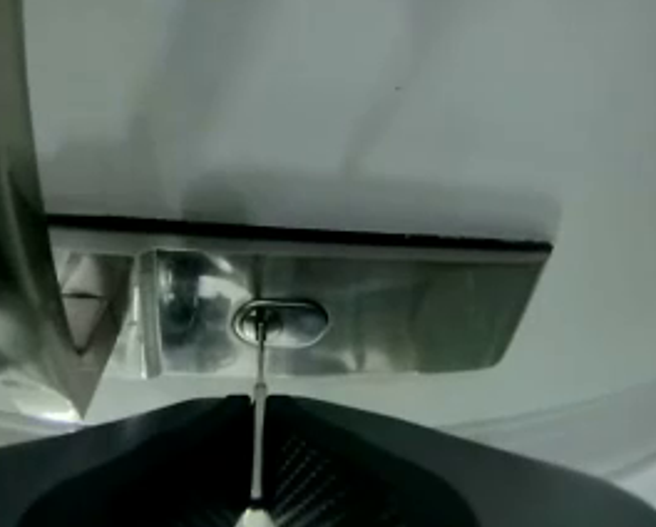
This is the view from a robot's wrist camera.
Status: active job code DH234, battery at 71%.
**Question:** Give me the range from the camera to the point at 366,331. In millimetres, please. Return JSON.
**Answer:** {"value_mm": 166}

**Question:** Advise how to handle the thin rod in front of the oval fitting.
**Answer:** Keep it straight and move gently

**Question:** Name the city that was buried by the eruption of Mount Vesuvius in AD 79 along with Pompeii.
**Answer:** Herculaneum was buried along with Pompeii.

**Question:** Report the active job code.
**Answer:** The active job code is DH234.

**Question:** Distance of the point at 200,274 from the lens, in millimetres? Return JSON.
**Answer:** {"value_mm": 135}

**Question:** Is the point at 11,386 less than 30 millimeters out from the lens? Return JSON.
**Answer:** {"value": false}

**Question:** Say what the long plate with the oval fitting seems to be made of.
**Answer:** It seems to be made of shiny metal.

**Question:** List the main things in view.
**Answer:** metal plate, oval fitting, thin rod, dark gripper, pale surface

